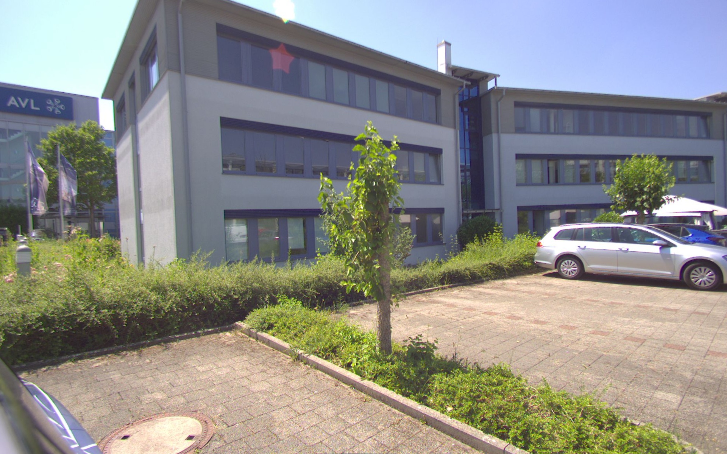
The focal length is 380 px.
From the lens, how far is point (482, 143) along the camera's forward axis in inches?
944

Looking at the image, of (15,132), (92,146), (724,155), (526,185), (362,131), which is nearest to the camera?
(362,131)

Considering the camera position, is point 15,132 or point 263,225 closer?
point 263,225

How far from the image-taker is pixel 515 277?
10.4m

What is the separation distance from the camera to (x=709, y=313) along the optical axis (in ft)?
19.6

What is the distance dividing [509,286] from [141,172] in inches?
611

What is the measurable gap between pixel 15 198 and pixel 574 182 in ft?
161

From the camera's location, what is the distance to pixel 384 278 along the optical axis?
25.4 feet

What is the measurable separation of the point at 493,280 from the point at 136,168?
1707cm

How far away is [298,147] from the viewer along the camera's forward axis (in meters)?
15.5

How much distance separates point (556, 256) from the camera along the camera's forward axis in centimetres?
1023

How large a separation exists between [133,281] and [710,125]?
3809 cm

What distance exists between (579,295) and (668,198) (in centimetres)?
580

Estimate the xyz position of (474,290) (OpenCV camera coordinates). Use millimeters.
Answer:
(2592, 1398, 8375)

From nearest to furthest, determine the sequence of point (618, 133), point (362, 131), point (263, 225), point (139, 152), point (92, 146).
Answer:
point (362, 131), point (263, 225), point (139, 152), point (618, 133), point (92, 146)

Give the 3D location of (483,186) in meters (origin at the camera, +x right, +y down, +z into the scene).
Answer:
(7.96, -2.41, 23.99)

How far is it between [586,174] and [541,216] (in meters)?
7.81

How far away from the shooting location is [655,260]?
341 inches

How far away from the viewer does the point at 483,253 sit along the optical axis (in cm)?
1067

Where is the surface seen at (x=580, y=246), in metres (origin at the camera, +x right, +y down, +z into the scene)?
(5.78, 0.52, 9.82)

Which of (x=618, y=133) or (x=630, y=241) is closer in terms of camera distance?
(x=630, y=241)

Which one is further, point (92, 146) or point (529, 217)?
point (92, 146)

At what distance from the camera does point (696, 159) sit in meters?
27.7
